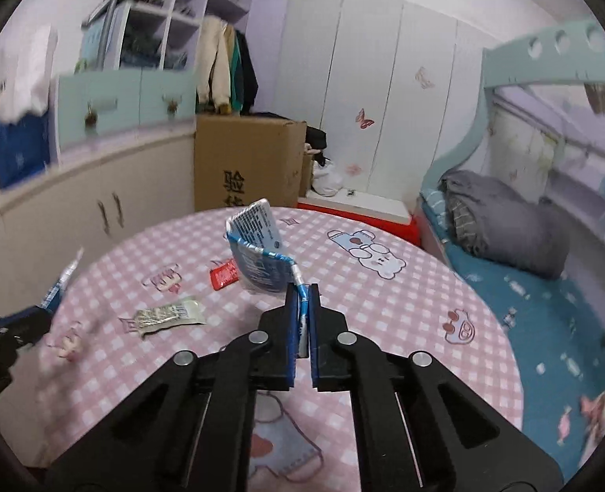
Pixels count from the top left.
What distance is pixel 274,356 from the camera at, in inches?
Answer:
3.0 in
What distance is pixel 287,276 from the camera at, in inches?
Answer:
5.1 in
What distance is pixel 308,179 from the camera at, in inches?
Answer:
53.5 in
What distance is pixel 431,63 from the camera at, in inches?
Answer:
41.4 in
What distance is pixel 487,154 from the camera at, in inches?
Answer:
48.6 in
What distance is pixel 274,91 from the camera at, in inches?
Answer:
53.9 in
